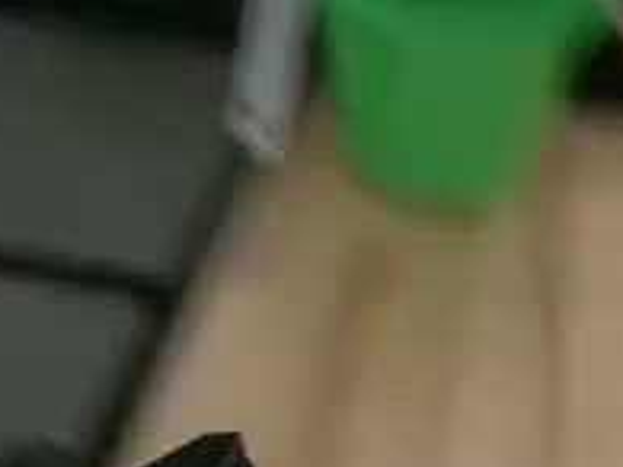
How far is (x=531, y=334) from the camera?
530 mm

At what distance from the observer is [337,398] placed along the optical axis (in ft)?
1.620

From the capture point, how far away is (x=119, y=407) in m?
0.491

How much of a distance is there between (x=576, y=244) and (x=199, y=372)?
228mm

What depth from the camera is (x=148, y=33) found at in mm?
766

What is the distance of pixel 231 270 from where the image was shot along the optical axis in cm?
56.7

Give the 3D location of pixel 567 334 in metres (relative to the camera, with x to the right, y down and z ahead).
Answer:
(0.133, 0.052, 0.530)

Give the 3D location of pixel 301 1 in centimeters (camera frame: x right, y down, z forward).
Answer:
(-0.2, -13.9, 65.7)

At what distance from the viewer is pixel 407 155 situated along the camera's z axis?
0.583 m

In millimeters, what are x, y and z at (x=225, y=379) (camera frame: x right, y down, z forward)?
(-38, 69, 505)

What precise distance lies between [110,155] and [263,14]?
0.124 m

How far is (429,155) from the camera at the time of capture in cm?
58.0

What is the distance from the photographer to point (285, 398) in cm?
49.4

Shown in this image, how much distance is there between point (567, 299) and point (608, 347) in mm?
40

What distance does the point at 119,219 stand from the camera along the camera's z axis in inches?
24.07
